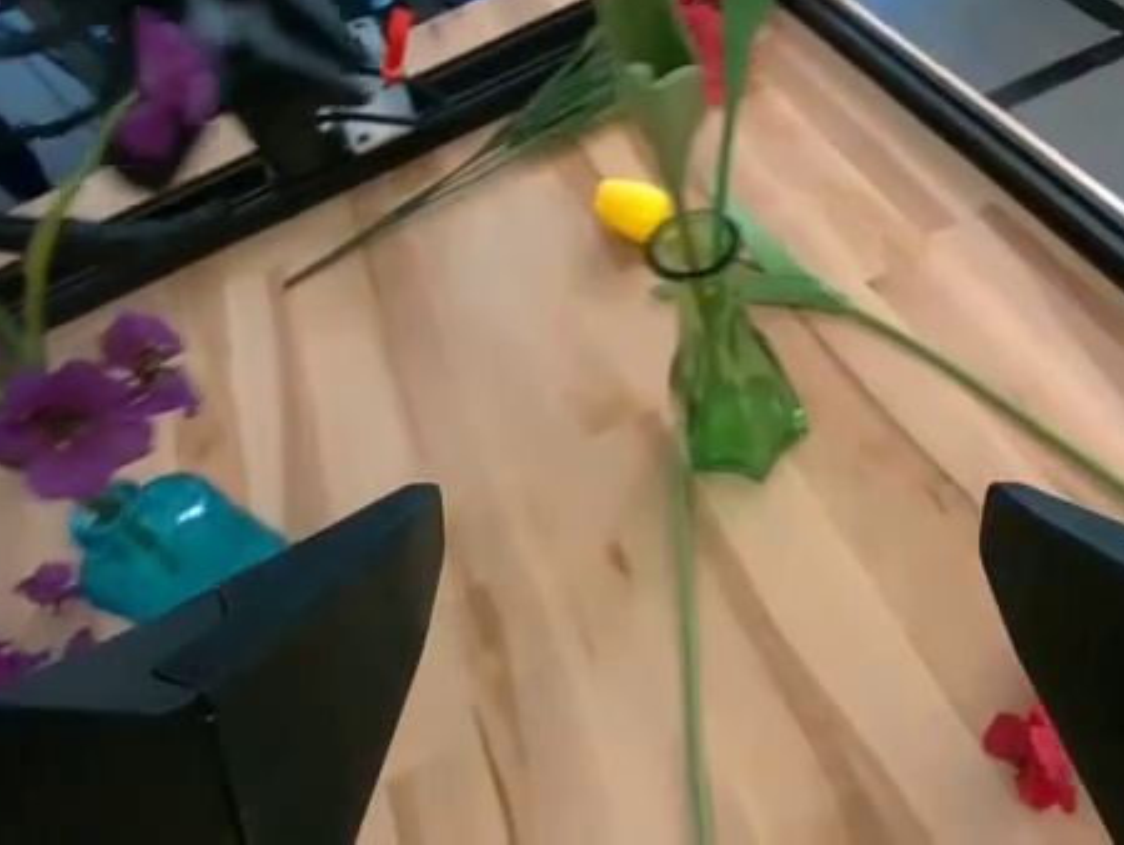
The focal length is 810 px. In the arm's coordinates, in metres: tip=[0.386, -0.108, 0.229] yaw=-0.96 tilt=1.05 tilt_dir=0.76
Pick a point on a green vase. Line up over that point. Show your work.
Green vase: pixel (723, 408)
Where the gripper would land: (843, 839)
Error right in the image ≈ -0.027 m
Error up in the image ≈ 0.160 m
Image right, in the arm's axes = (cos(yaw), sin(yaw)) = (cos(-0.96), sin(-0.96)) = (0.574, -0.819)
Image up, in the arm's axes = (-sin(yaw), cos(yaw)) = (0.819, 0.574)
Move = error right * image right + error up * image up = -0.027 * (0.574, -0.819) + 0.160 * (0.819, 0.574) = (0.116, 0.114) m
Goal = tip + move = (0.386, -0.108) + (0.116, 0.114) = (0.502, 0.006) m
Length of the move = sqrt(0.116^2 + 0.114^2) = 0.163 m
Lined up before the move (within 0.02 m)? 0.163 >= 0.02, so no
